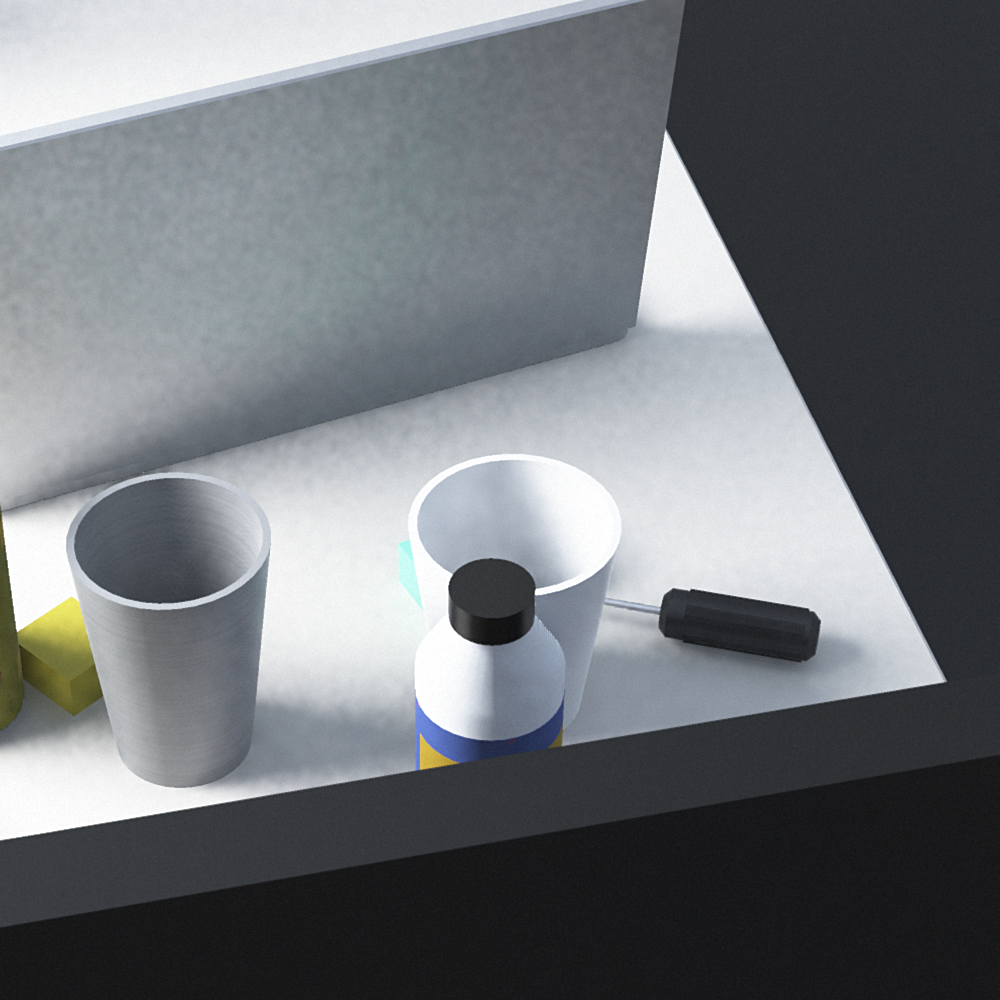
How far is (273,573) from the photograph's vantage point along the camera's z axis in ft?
3.817

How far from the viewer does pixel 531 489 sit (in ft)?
3.571

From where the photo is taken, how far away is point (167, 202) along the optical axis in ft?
3.606

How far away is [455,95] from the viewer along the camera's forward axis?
1123 mm

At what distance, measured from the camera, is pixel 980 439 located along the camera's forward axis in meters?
2.551

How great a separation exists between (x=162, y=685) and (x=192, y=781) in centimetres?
5.7

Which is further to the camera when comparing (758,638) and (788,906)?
(758,638)

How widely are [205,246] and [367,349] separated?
0.109 meters

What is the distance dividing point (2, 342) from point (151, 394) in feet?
0.258

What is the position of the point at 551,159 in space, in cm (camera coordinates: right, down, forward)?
(2.1, -13.8, 117.3)

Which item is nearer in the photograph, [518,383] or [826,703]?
[826,703]

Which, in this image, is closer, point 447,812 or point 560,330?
point 447,812

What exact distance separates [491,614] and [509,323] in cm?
28.4

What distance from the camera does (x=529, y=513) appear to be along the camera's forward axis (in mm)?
1095

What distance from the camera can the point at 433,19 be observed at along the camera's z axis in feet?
4.848

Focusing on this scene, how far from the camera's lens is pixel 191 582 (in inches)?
42.46

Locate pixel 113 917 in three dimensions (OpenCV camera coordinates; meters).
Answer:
(-0.067, 0.072, 0.500)
